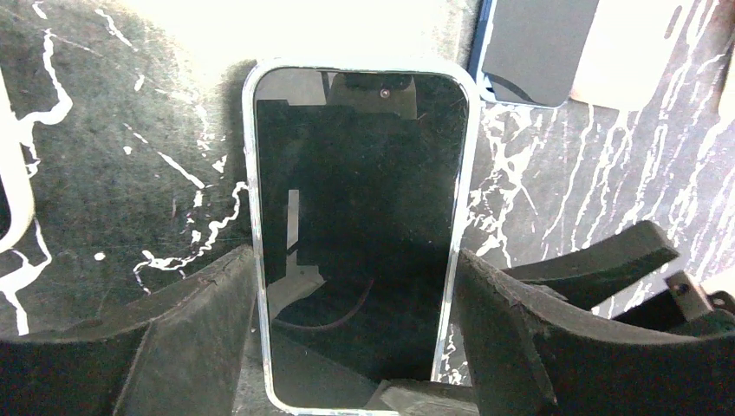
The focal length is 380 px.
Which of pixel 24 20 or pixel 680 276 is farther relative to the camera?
pixel 680 276

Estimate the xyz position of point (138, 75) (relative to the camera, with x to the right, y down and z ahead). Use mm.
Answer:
(-70, -43, 117)

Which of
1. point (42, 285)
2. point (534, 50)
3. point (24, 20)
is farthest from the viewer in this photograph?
point (534, 50)

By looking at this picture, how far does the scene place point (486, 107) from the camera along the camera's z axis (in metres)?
0.190

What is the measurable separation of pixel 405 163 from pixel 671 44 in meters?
0.246

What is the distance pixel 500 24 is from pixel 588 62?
0.074 metres

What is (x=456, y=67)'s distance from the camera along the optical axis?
116 mm

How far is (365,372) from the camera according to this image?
158mm

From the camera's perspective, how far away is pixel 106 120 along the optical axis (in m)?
0.117

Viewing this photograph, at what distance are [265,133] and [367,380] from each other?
0.111 metres

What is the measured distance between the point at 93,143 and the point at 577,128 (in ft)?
0.818

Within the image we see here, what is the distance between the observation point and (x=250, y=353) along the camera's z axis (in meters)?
0.174

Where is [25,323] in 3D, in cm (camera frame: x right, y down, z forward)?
(-11.4, 3.8, 12.6)

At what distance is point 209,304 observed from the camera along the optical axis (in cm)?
9.5

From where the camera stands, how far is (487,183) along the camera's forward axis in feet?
0.688

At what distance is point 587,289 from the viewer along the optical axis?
171mm

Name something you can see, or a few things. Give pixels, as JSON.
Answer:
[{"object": "clear phone case", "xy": [360, 199]}, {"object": "white-rimmed case", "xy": [13, 199]}]

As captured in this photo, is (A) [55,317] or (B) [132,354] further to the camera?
(A) [55,317]
